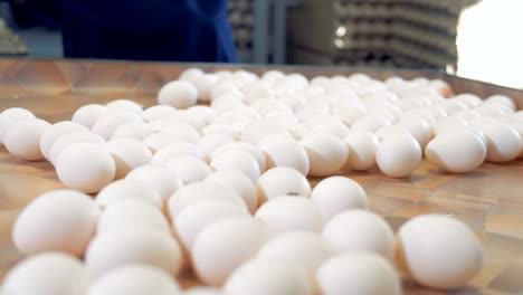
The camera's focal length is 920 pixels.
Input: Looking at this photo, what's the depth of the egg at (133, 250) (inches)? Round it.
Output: Looks like 20 inches.
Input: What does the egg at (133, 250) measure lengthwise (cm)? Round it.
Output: It measures roughly 5 centimetres.
